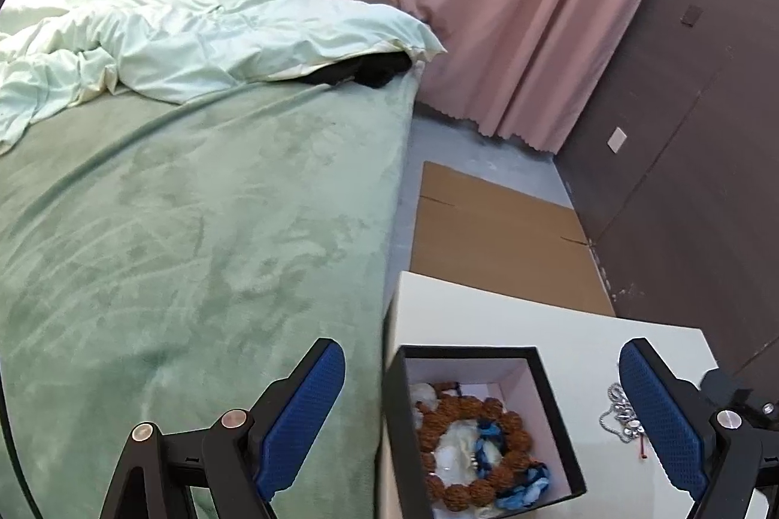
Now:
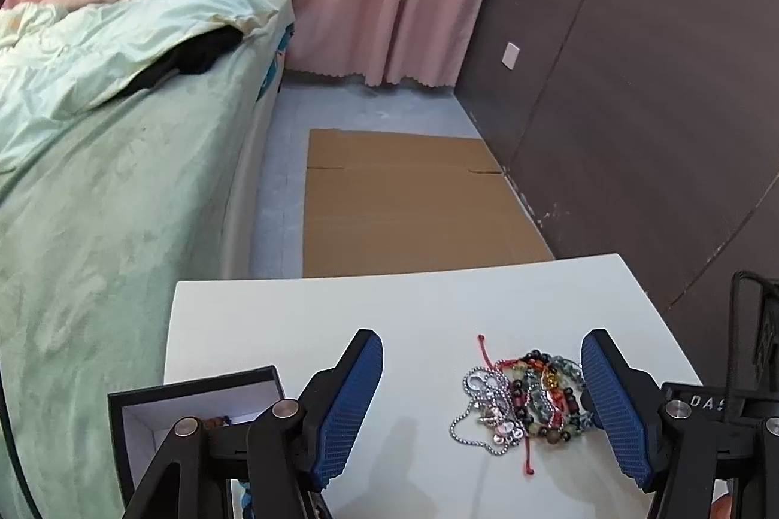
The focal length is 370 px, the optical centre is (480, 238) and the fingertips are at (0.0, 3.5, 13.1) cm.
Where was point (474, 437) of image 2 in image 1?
[613, 427]
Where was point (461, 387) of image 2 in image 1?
[607, 394]
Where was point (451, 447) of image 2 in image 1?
[600, 430]
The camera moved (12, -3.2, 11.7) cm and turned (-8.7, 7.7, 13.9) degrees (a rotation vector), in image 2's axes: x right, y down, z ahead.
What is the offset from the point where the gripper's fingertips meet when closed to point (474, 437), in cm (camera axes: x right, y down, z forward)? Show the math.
Match in image 1: (613, 427)
Lens distortion: too large to triangulate
Estimated depth ~ 21.9 cm
Right of the camera ~ -0.4 cm
Down from the camera ~ 13.1 cm
From the fingertips = (right, down, depth) - fingertips = (-0.4, 13.1, 21.9) - (0.0, 3.5, 13.1) = (-0.4, 9.6, 8.8) cm
Is that point where the fingertips would close? no
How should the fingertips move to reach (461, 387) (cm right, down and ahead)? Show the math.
Match in image 1: (607, 394)
Lens distortion: too large to triangulate
Estimated depth ~ 24.3 cm
Right of the camera ~ -1.3 cm
Down from the camera ~ 10.4 cm
From the fingertips = (right, down, depth) - fingertips = (-1.3, 10.4, 24.3) - (0.0, 3.5, 13.1) = (-1.3, 6.9, 11.2) cm
Is that point where the fingertips would close? no
